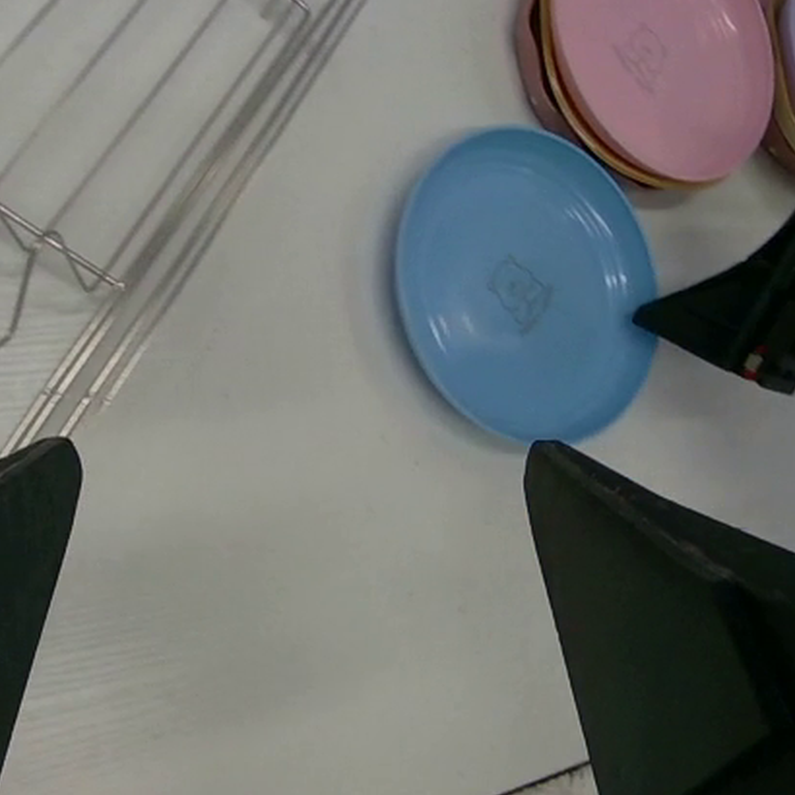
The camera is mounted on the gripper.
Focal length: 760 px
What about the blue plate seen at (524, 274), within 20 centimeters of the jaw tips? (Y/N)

N

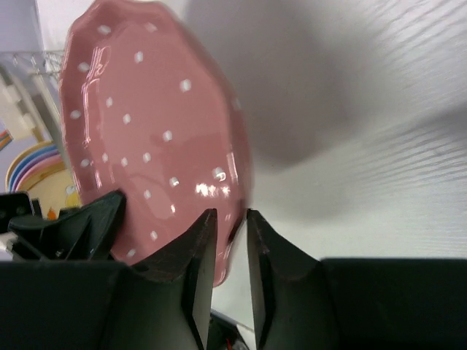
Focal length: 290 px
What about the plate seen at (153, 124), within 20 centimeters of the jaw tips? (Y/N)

Y

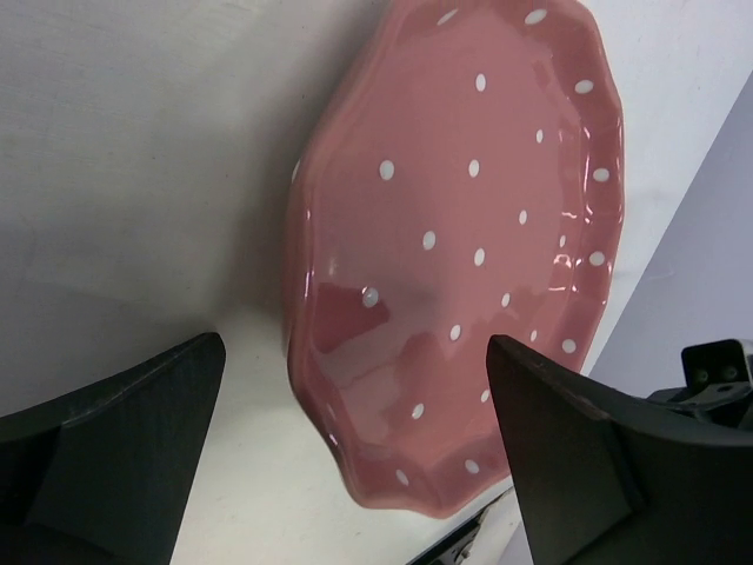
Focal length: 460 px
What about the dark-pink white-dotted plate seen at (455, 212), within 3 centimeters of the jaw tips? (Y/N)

N

